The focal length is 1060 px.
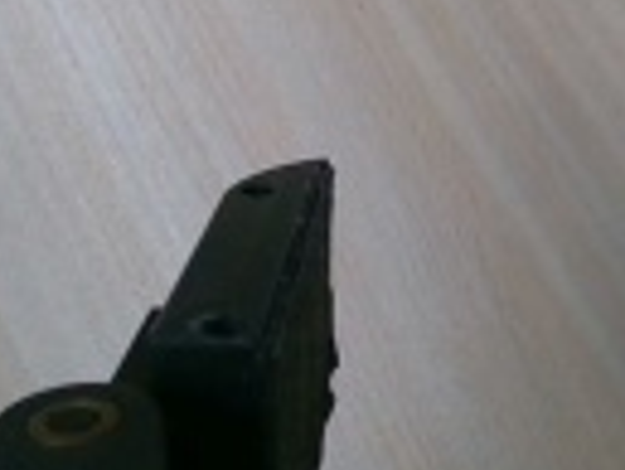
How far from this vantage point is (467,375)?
0.17 metres

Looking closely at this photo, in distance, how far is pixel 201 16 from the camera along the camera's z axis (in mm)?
172

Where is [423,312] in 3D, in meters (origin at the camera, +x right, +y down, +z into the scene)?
(0.018, 0.012, 0.168)

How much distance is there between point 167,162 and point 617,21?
0.08 metres

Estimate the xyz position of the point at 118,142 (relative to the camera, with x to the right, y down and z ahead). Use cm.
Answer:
(-3.1, -1.5, 17.6)

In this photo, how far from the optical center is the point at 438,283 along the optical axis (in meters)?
0.17

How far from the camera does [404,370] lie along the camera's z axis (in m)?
0.17

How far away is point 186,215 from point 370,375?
39 millimetres

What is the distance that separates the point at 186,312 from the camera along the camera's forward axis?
7.8 cm

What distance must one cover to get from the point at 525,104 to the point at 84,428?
0.11 metres

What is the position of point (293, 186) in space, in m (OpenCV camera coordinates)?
(-0.002, -0.005, 0.103)

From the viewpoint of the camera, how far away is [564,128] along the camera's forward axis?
0.530 feet

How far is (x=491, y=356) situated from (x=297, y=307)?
87 millimetres

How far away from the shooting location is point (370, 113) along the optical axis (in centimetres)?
16.7

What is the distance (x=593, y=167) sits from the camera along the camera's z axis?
0.529 feet

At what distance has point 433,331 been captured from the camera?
16.7cm

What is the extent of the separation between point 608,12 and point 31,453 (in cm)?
12.0

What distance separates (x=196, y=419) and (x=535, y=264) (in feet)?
0.32
